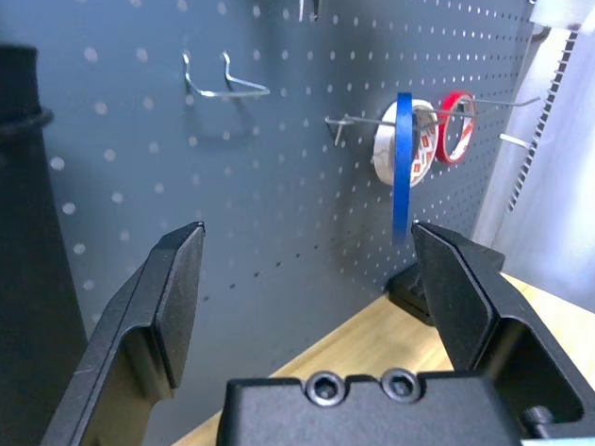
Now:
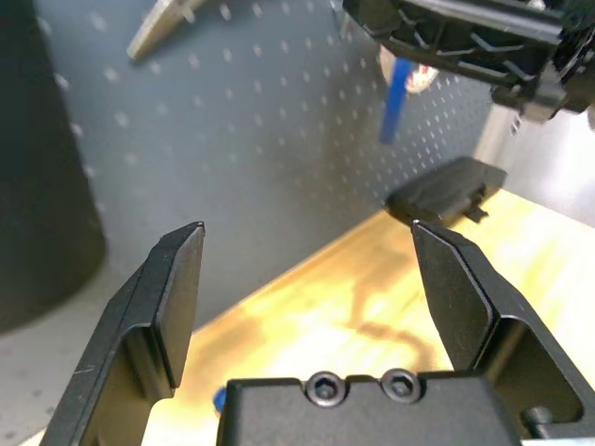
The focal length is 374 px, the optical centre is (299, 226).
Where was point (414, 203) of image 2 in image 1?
[413, 290]
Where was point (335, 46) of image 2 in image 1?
[329, 153]
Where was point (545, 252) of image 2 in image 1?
hidden
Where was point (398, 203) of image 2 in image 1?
[397, 289]
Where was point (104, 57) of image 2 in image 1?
[111, 182]
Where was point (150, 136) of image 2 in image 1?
[150, 248]
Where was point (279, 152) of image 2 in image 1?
[277, 251]
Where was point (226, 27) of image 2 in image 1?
[227, 145]
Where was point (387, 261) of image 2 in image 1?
[388, 353]
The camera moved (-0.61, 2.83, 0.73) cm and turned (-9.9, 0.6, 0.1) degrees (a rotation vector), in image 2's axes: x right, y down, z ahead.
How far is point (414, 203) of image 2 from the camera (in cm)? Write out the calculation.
Match in image 1: (413, 290)
Lens distortion: small
Without the rotation = (413, 290) rotated by (9.9, -0.6, -0.1) degrees = (407, 224)
Disparity in y = 224 - 203 = 21 px
Pixels from centre = 224 - 226 = -2 px
Depth = (focal length * move down - pixels from centre * move ahead) / disparity = (374 * 2.83 - (-2) * 0.73) / 21 = (1058.42 - (-1.46)) / 21 = 1059.88 / 21 = 50.5 cm
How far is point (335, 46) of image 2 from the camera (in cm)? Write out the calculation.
Match in image 1: (329, 153)
Lens distortion: small
Without the rotation = (329, 153) rotated by (9.9, -0.6, -0.1) degrees = (326, 83)
Disparity in y = 83 - 46 = 37 px
Pixels from centre = 83 - 226 = -143 px
Depth = (focal length * move down - pixels from centre * move ahead) / disparity = (374 * 2.83 - (-143) * 0.73) / 37 = (1058.42 - (-104.39)) / 37 = 1162.81 / 37 = 31.4 cm
